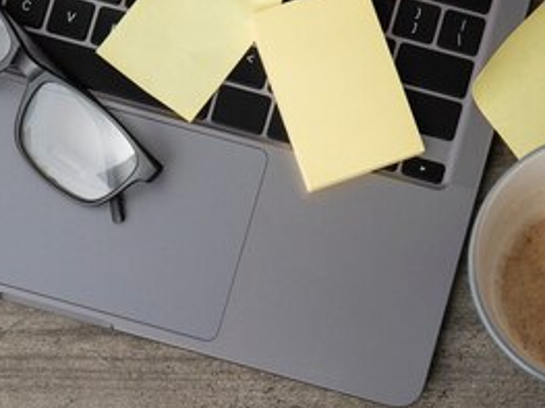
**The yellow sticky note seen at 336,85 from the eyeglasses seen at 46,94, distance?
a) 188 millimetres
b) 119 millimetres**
b)

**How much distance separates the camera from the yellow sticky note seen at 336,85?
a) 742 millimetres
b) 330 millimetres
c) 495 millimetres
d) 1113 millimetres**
a)

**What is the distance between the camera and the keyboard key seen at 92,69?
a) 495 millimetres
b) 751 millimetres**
b)

